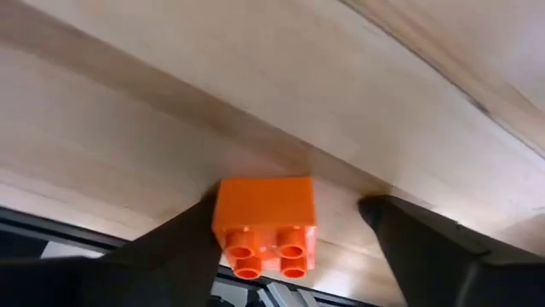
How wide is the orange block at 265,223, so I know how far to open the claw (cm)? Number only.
2.9
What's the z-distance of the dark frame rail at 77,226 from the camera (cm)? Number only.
10.4
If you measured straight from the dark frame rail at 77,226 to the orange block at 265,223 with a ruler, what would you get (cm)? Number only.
7.9
